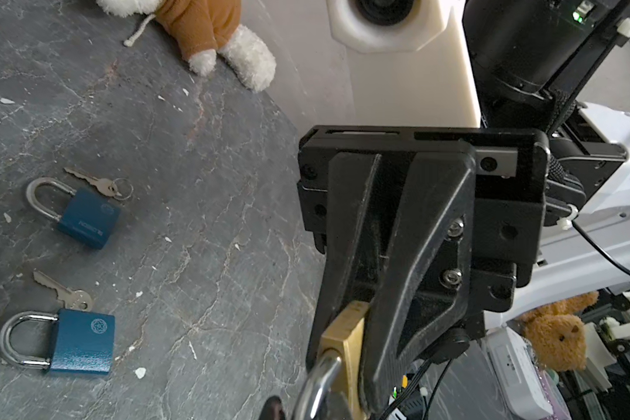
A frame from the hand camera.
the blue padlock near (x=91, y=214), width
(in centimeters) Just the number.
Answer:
3.3
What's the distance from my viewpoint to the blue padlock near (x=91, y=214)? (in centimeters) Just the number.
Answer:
29.7
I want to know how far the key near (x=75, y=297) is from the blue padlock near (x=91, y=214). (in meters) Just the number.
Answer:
0.059
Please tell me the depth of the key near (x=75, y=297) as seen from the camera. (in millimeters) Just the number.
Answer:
271
